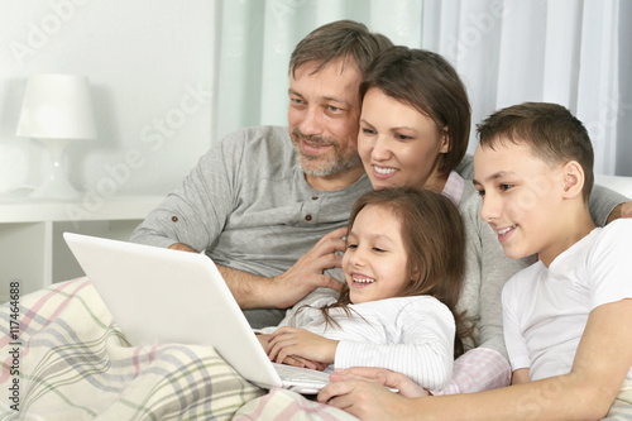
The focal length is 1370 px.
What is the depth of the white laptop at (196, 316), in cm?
188.1
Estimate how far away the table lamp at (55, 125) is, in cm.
325.3
